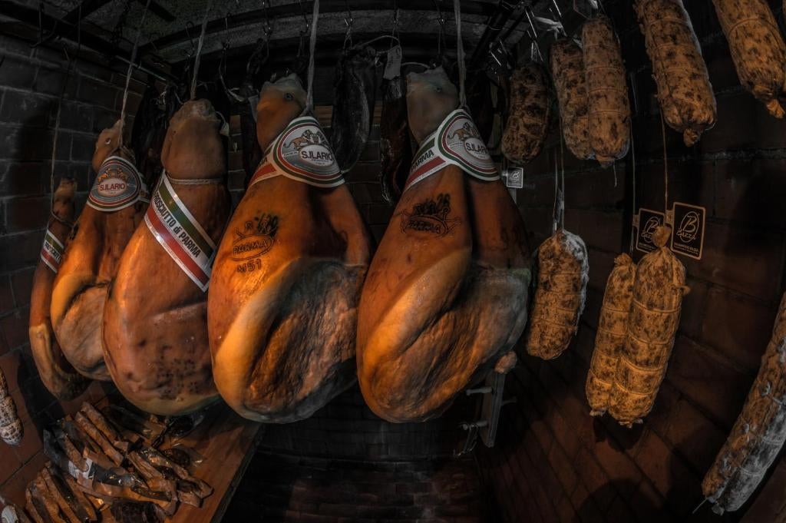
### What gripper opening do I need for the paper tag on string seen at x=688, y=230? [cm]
It measures about 6.6 cm.

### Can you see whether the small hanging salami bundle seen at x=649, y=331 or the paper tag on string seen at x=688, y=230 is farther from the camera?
The paper tag on string is further.

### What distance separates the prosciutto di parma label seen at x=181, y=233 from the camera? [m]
0.886 m or so.

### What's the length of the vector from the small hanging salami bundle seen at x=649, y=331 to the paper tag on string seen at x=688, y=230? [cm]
~26.6 cm

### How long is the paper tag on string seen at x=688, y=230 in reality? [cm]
close to 10.9 cm

